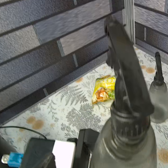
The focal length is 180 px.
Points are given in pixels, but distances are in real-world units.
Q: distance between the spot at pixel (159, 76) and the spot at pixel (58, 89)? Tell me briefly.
It comes to 51.0 centimetres.

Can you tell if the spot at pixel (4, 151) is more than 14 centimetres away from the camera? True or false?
True.

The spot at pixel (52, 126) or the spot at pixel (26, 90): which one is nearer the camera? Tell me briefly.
The nearer one is the spot at pixel (52, 126).

